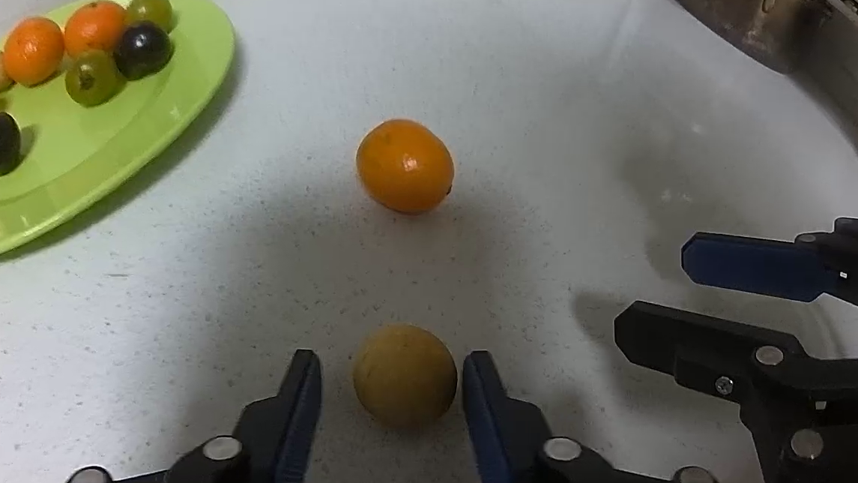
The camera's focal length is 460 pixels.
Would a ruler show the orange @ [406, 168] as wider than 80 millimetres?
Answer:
No
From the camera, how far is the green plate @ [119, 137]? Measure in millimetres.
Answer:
169 millimetres
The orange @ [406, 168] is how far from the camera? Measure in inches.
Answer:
6 inches
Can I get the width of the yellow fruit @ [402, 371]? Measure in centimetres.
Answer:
3 centimetres
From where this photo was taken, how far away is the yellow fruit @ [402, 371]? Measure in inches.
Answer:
4 inches
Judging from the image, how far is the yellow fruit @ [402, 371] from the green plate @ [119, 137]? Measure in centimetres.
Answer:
15 centimetres
